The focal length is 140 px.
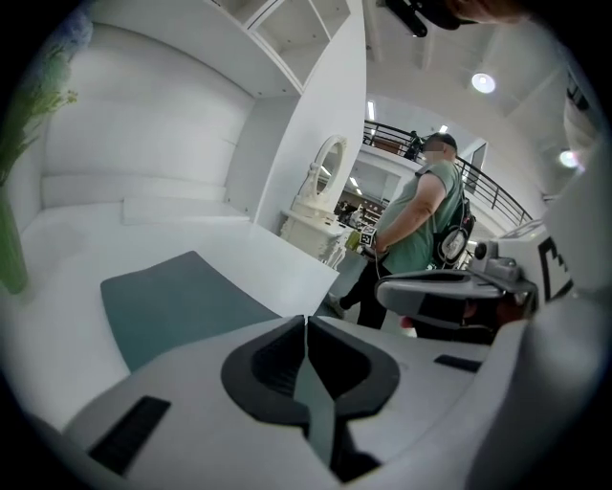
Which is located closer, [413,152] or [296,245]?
[296,245]

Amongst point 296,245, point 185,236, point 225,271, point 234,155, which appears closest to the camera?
point 225,271

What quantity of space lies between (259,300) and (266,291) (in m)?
0.029

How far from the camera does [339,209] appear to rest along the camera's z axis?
14.972ft

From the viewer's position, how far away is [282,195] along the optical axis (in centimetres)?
102.4

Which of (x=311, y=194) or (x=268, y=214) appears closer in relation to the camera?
(x=268, y=214)

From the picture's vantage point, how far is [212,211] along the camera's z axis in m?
0.452

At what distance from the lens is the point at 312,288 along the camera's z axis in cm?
31.3

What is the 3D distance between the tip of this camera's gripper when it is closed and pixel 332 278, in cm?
29.7

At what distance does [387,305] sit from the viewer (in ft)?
0.368

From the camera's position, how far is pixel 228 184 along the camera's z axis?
58.6 centimetres

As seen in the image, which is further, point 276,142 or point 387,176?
point 387,176

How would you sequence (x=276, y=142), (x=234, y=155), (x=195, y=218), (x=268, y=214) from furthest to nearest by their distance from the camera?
(x=268, y=214), (x=234, y=155), (x=276, y=142), (x=195, y=218)

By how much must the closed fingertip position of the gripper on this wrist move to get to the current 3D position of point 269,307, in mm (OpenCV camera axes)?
(-65, 44, 103)

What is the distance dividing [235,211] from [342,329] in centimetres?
58.0

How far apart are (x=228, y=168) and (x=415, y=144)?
5.024m

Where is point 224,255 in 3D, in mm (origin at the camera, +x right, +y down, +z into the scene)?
(-176, 21, 288)

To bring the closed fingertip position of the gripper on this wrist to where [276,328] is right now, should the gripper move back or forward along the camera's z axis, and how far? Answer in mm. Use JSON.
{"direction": "back", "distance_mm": 28}

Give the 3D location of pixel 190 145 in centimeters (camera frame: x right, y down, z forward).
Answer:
(-41.8, -36.3, 38.0)

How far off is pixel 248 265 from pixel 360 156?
14.462ft

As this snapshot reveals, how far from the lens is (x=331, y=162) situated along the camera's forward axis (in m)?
1.513

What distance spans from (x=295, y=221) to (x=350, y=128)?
1357 millimetres

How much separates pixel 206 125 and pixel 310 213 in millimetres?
952

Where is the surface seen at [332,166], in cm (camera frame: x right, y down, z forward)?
(30.6, -92.0, 153.2)

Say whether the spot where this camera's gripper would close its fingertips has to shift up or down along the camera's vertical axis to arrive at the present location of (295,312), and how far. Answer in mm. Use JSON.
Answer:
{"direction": "down", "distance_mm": 56}

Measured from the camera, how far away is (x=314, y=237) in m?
1.053

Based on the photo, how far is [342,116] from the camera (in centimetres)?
110.9
